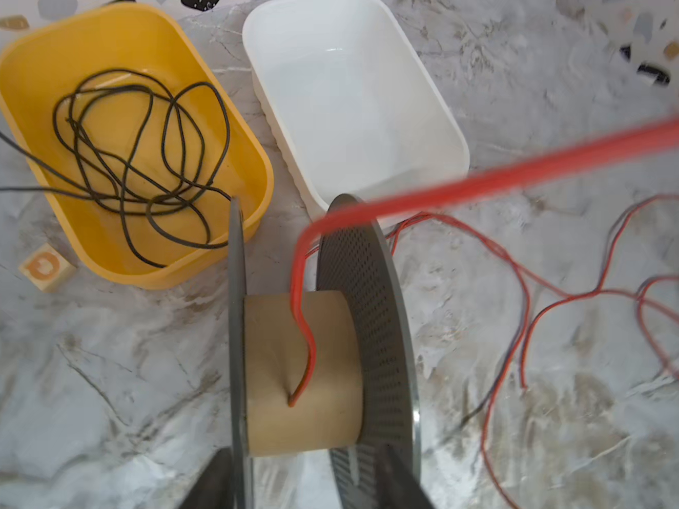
[request] The empty white tub located at <450, 129> to the yellow tub located at <35, 70>, how far?
[reply] About 0.387 metres
[request] Point <561, 505> to point <417, 252>, how far?
[reply] About 0.249 metres
[request] Point <362, 133> to point <245, 85>, how far?
[reply] About 0.143 metres
